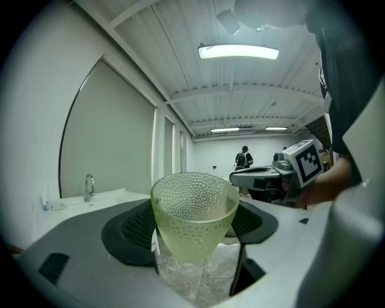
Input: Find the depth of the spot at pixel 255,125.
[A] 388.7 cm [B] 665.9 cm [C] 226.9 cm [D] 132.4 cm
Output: [A]
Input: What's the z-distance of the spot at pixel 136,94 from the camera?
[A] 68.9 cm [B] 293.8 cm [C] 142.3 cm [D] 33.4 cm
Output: [C]
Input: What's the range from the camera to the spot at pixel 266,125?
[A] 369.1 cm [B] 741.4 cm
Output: [A]
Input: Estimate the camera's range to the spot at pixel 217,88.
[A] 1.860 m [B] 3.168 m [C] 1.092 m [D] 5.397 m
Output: [A]
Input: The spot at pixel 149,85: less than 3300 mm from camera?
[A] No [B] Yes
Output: [B]
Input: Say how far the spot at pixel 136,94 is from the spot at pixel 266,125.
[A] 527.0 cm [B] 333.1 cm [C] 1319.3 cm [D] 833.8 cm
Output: [A]
